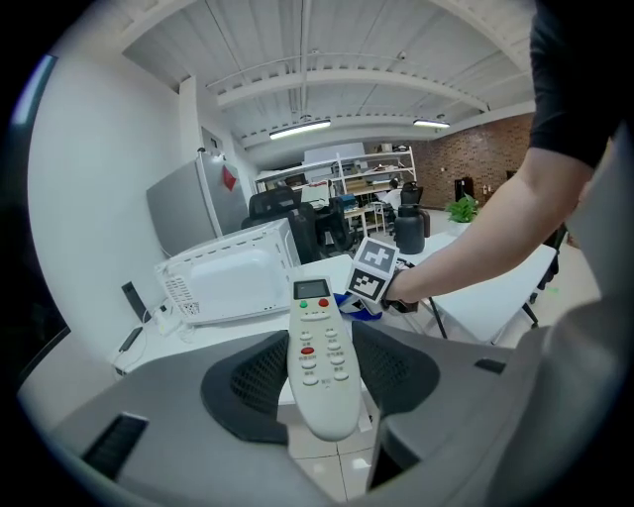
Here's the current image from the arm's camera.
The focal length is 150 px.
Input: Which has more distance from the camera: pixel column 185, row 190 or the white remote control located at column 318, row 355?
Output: pixel column 185, row 190
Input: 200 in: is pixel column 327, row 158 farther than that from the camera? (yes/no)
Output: no
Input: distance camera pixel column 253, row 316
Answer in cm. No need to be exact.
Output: 42
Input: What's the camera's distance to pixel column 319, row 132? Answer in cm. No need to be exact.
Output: 301
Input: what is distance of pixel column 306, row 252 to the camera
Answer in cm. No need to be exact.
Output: 105
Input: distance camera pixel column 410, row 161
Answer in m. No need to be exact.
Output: 3.18
